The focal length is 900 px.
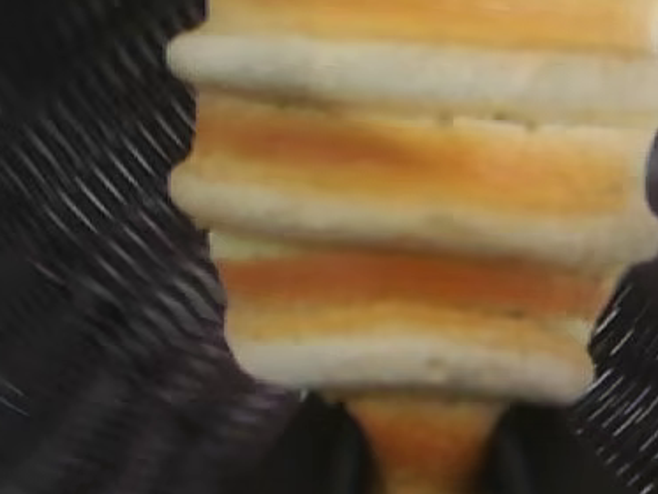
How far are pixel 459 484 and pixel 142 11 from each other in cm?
18.9

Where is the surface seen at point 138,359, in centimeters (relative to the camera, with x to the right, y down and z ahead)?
(-5.2, 3.1, 26.0)

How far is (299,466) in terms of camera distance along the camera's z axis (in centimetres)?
9.0

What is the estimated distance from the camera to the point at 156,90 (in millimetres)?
250

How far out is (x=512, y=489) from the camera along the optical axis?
0.279 ft

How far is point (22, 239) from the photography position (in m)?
0.245

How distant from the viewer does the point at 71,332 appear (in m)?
0.253

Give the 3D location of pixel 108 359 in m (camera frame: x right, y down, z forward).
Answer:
(-0.060, 0.030, 0.257)

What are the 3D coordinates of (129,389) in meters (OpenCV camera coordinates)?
(-0.055, 0.039, 0.260)

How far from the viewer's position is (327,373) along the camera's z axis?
89 millimetres

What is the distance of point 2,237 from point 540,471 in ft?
0.621

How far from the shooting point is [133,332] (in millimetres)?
258

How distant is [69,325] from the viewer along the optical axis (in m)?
0.252

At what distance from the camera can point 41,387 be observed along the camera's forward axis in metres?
0.251
